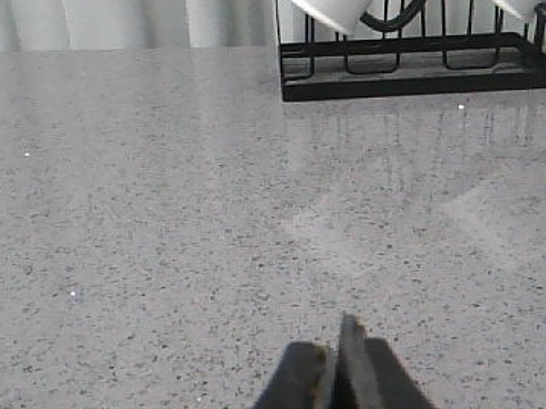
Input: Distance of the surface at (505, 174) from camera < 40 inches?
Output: yes
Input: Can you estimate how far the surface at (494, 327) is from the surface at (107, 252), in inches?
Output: The real-world distance between the surface at (107, 252) and the surface at (494, 327) is approximately 7.8 inches.
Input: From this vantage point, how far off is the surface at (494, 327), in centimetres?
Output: The range from the camera to the surface at (494, 327) is 30.8 centimetres.
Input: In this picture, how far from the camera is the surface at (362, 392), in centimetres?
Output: Relative to the camera, the surface at (362, 392) sits at a depth of 9.7 centimetres.
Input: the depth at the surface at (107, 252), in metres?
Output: In this image, the depth of the surface at (107, 252) is roughly 0.393 metres.
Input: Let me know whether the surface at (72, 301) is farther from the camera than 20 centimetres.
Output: yes
